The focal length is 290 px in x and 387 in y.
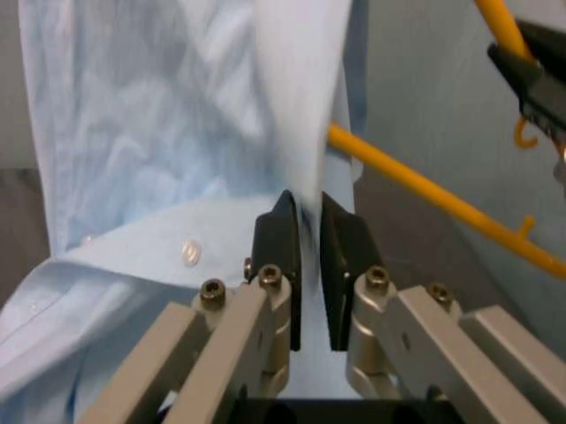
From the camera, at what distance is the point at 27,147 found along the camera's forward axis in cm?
52.7

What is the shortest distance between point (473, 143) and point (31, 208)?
79.0 centimetres

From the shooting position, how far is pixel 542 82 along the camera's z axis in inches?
6.60

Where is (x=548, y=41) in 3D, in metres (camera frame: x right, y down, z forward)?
(0.161, -0.078, 0.173)

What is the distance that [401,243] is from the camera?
52.7 cm

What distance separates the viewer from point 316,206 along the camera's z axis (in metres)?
0.13

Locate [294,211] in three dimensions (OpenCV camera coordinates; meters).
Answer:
(0.006, -0.001, 0.127)

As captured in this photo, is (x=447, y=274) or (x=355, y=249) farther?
(x=447, y=274)

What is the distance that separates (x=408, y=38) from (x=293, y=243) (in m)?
0.57

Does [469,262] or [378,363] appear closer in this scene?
[378,363]

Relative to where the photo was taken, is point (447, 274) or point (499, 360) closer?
point (499, 360)

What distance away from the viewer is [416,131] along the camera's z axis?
668 mm

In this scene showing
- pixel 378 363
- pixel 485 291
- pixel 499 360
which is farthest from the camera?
pixel 485 291

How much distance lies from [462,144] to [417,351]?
0.63 meters

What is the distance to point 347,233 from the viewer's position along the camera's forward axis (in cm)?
11.2

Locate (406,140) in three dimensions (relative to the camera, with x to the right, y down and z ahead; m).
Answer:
(0.298, -0.131, 0.681)

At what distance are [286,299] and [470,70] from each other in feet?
2.12

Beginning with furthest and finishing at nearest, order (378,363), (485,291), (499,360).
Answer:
1. (485,291)
2. (378,363)
3. (499,360)

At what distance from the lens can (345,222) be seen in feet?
0.39

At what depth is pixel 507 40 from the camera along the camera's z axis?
0.587 ft

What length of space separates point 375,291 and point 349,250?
0.02m

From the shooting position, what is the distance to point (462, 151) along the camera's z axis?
0.58m

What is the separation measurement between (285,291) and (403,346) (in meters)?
0.04
